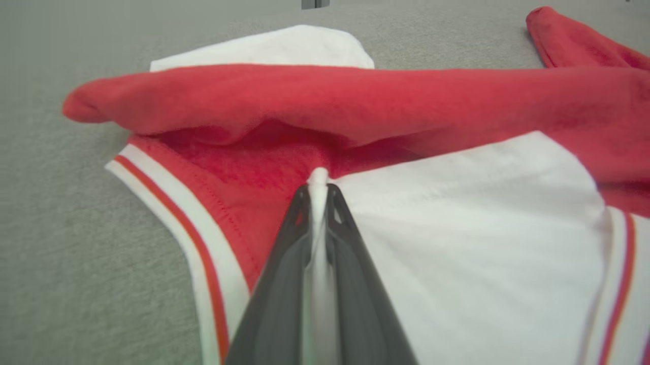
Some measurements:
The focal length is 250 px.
Looking at this photo, would you say pixel (404, 183) is nearer to the camera than pixel (379, 60)? Answer yes or no. -> yes
Measure how far pixel (379, 60) and pixel (279, 171) are from each other. -> 11.6 centimetres
depth of pixel (363, 216) -> 10.0 centimetres
how far away is pixel (374, 192) from the camera in this shot -> 10.5 centimetres
